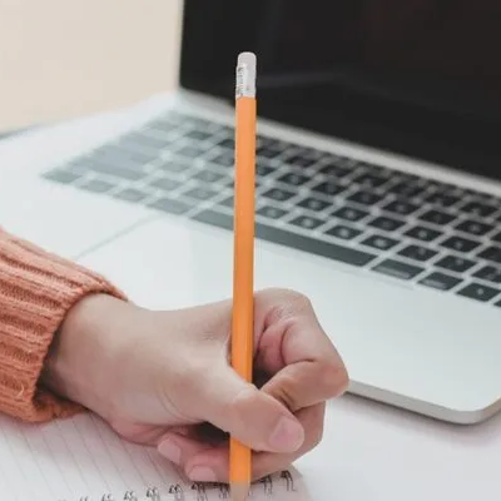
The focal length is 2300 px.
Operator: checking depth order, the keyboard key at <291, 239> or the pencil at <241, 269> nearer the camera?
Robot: The pencil is in front.
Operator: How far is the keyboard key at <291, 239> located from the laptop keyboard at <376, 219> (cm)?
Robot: I'd say 3.9 cm.
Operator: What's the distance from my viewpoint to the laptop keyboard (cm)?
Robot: Maybe 95.2 cm.
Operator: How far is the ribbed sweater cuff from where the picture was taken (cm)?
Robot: Looks like 80.9 cm.
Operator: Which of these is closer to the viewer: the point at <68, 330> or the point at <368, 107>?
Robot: Should be the point at <68, 330>.
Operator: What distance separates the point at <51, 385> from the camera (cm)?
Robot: That's 81.0 cm.
